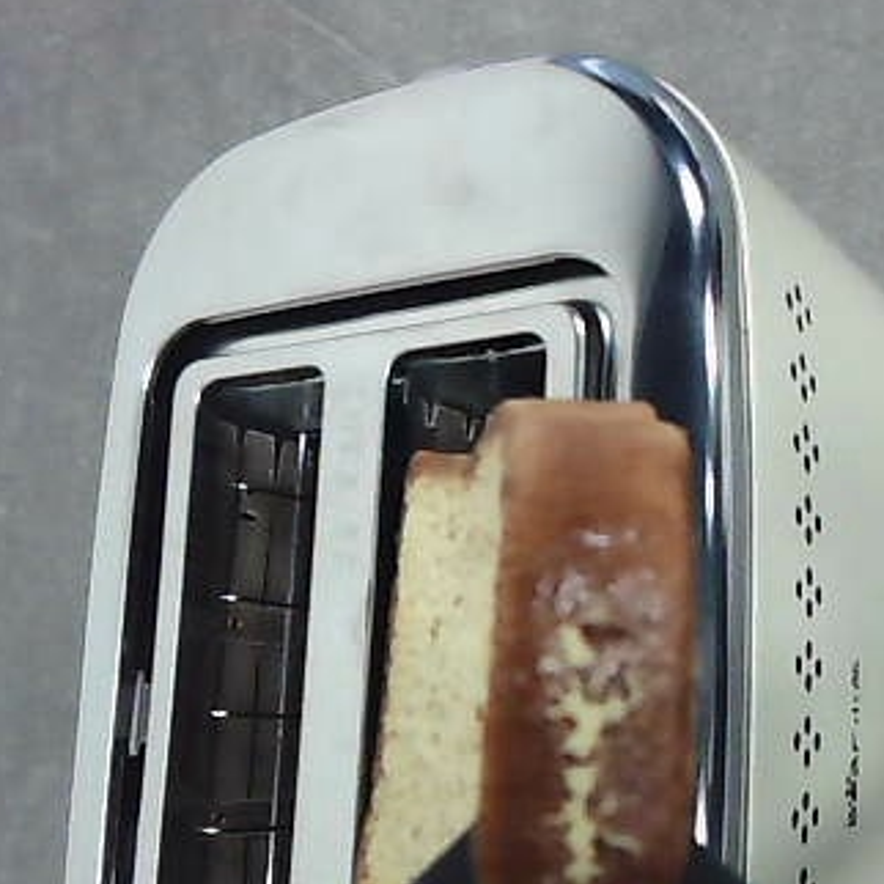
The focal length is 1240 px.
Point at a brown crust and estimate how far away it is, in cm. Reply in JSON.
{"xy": [588, 764], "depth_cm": 9.6}
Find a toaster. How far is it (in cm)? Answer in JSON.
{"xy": [459, 242], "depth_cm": 23.5}
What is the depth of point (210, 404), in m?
0.274
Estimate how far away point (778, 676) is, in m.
0.214
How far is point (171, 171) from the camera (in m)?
0.558
